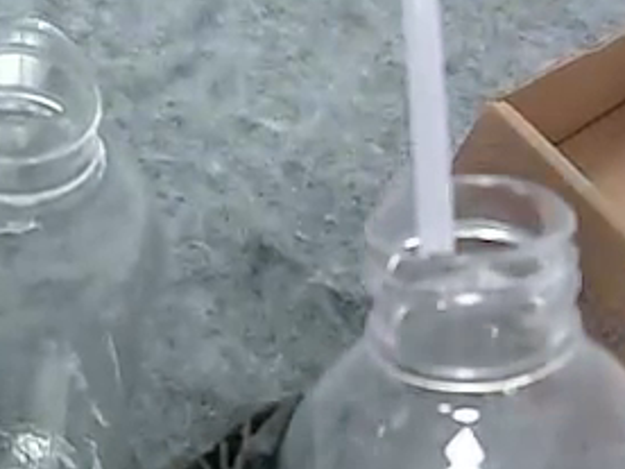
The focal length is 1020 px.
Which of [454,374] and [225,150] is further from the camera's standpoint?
[225,150]

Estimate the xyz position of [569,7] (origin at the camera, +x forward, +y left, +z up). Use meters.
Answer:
(0.350, -0.090, 0.080)

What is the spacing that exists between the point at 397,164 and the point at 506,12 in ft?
0.29

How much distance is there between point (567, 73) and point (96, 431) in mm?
150

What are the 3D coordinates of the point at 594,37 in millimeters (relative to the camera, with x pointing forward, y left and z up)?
(344, -97, 69)

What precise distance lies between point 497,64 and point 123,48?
11.5 cm

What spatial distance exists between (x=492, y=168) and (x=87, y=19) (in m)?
0.12

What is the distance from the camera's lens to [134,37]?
11.20 inches

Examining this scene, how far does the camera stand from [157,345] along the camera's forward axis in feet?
0.77

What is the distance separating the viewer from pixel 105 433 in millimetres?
217

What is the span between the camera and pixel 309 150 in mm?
277

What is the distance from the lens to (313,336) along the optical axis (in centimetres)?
24.4

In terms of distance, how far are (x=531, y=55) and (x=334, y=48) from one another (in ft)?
0.23

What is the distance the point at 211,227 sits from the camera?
0.26m

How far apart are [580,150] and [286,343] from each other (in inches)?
4.87

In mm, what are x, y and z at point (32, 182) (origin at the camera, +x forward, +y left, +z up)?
(152, 39, 7)

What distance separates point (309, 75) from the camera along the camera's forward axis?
0.29m

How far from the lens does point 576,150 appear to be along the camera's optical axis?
309mm

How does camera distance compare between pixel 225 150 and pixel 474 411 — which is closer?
pixel 474 411

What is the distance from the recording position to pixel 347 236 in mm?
264
